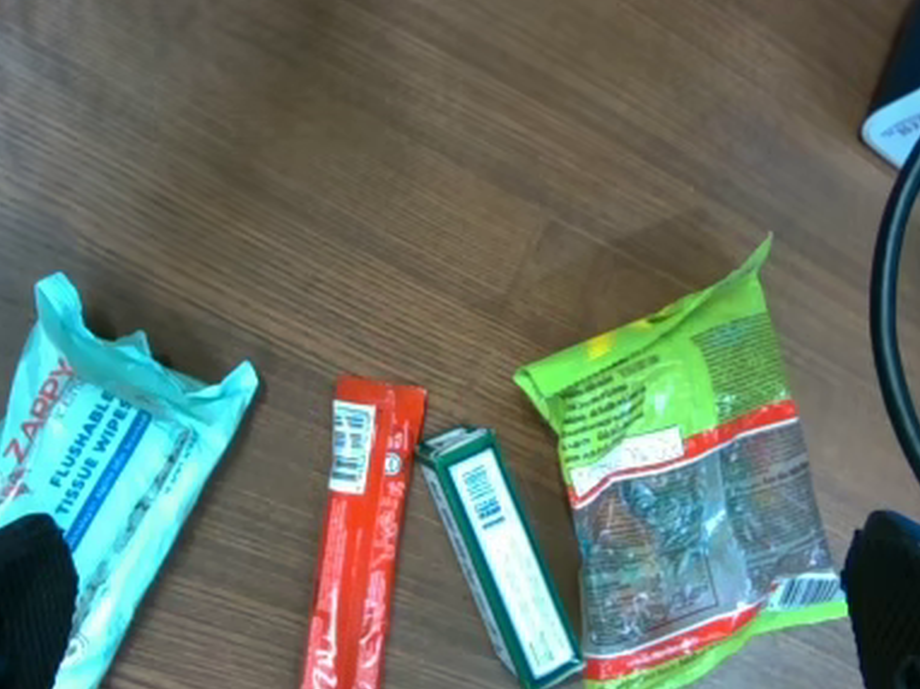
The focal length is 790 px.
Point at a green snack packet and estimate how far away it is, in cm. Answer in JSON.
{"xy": [663, 401], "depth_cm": 30.3}
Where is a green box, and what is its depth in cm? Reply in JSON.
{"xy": [470, 485], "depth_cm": 27.8}
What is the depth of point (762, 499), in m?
0.316
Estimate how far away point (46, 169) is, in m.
0.274
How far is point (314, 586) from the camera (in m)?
0.290
